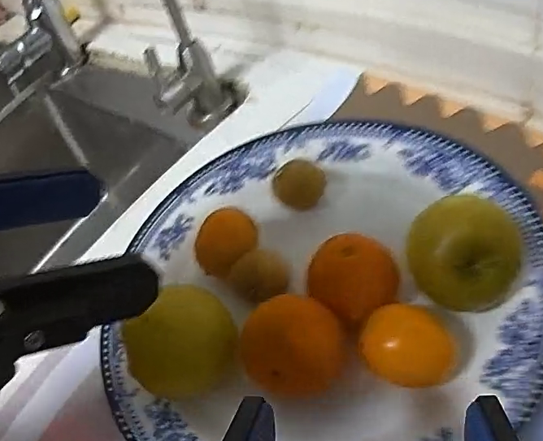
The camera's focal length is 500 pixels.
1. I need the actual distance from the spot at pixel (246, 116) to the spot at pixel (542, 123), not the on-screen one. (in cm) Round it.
20
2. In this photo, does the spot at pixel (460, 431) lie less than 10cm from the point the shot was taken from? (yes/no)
no
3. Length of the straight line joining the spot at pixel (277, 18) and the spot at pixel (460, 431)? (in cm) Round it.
33
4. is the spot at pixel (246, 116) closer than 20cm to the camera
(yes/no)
no
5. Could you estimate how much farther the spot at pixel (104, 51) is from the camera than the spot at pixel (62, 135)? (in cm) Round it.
7
